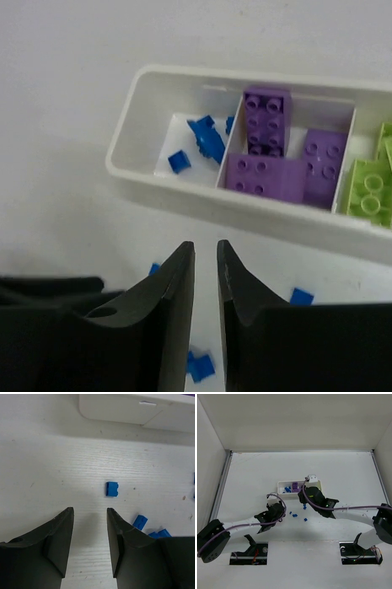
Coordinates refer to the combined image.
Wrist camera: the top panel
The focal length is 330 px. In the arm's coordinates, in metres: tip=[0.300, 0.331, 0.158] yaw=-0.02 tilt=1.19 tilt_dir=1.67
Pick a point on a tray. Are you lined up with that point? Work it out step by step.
Tray: pixel (199, 189)
Where the gripper would land if lowered vertically: (260, 274)
Gap right in the picture ≈ -0.028 m
Gap up in the picture ≈ 0.053 m
Picture right, in the arm's axes = (cos(yaw), sin(yaw)) = (cos(-0.02), sin(-0.02)) = (1.000, -0.020)
Picture up, in the arm's axes = (-sin(yaw), cos(yaw)) = (0.020, 1.000)
Move = gap right × picture right + gap up × picture up = -0.028 × (1.000, -0.020) + 0.053 × (0.020, 1.000) = (-0.027, 0.054) m
Target = tip + move = (0.300, 0.331) + (-0.027, 0.054) = (0.273, 0.385) m
Length of the move = √((-0.027)² + 0.054²) = 0.060 m
Lined up (within 0.02 m)? 0.060 ≥ 0.02, so no
